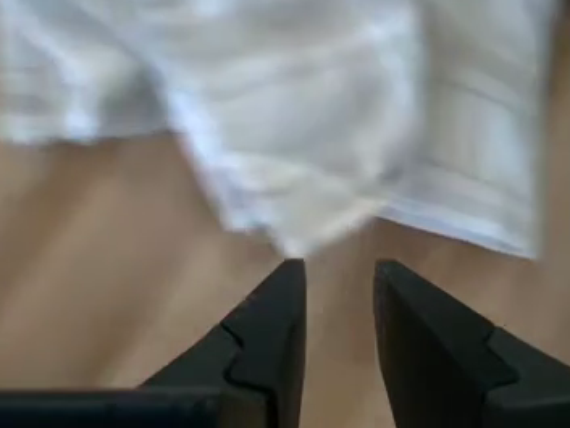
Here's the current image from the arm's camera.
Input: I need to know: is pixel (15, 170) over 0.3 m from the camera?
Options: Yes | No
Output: No
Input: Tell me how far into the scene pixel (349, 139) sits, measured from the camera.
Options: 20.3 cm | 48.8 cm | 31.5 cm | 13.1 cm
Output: 20.3 cm
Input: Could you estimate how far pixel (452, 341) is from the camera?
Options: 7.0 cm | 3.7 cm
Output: 7.0 cm
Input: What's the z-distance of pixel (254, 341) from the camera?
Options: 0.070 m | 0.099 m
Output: 0.070 m
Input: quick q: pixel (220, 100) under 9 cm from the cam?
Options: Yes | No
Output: No
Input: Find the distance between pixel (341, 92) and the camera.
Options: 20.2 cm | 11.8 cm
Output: 20.2 cm
